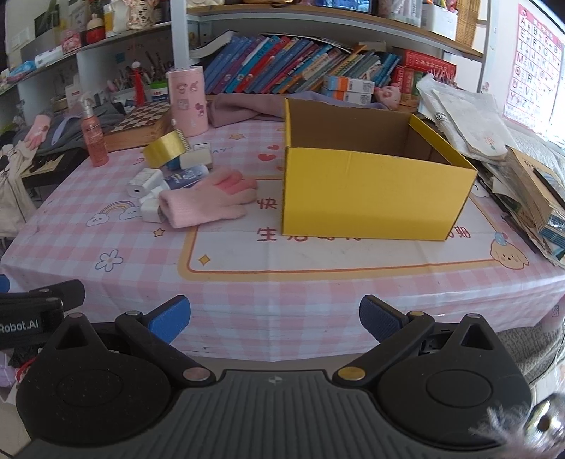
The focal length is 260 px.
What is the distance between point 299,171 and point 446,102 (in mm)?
582

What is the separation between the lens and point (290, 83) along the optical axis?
0.713 m

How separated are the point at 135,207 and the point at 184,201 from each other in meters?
0.112

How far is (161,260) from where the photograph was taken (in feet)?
0.961

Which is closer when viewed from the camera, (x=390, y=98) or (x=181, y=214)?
(x=181, y=214)

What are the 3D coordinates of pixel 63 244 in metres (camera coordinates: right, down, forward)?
(-0.316, 0.014, 0.306)

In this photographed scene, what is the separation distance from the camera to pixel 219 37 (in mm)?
581

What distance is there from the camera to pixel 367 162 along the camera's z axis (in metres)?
0.249

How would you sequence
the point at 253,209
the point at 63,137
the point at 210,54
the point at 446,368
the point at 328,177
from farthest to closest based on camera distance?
the point at 210,54 > the point at 63,137 > the point at 253,209 > the point at 328,177 > the point at 446,368

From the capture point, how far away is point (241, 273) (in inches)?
11.16

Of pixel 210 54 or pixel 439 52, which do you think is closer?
pixel 210 54

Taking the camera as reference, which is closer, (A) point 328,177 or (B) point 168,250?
(A) point 328,177

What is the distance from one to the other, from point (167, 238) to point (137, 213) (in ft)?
0.282

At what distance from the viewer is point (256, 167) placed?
45.6 centimetres

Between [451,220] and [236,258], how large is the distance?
0.288 m

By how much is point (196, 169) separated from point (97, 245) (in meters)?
0.188

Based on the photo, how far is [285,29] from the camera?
2.292 feet

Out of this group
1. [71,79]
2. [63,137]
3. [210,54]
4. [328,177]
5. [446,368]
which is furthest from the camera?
[71,79]

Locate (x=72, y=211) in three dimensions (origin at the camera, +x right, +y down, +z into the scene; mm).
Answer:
(-349, -41, 364)

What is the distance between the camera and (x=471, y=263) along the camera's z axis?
0.963 ft

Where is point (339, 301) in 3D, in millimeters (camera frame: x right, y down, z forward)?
(70, 69, 264)

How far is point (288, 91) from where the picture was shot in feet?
2.420

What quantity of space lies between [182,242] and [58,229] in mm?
241
